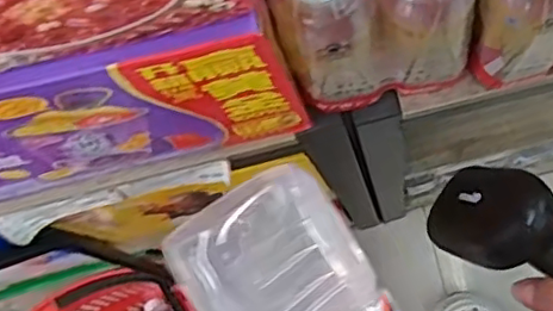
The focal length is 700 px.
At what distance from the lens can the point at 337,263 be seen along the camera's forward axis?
0.939 feet

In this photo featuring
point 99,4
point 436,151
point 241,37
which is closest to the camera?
point 99,4

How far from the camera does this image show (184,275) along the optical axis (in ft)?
0.981

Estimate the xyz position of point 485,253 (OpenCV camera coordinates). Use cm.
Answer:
(12.7, 6.0, 41.8)

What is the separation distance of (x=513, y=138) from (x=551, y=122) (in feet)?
0.184

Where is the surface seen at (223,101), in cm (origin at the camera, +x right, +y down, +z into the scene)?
(-3.2, -3.6, 47.1)

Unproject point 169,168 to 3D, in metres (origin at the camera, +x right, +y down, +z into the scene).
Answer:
(-0.081, 0.009, 0.591)

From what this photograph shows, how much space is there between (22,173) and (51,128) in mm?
102

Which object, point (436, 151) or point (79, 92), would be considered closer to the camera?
point (79, 92)

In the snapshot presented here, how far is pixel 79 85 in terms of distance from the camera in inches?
16.09

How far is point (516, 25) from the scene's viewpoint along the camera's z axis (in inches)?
16.90

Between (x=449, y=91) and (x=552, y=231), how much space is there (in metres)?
0.189

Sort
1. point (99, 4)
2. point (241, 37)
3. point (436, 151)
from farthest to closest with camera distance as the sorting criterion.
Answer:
1. point (436, 151)
2. point (241, 37)
3. point (99, 4)

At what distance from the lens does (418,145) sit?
927mm

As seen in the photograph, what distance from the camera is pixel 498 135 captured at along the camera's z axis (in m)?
0.906

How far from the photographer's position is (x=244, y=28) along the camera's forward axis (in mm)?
375

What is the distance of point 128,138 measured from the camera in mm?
514

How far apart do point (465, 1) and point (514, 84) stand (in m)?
0.154

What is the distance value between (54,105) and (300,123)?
194 millimetres

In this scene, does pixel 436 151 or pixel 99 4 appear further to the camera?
pixel 436 151

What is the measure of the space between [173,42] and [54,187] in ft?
0.825

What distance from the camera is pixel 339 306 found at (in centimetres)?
28.7
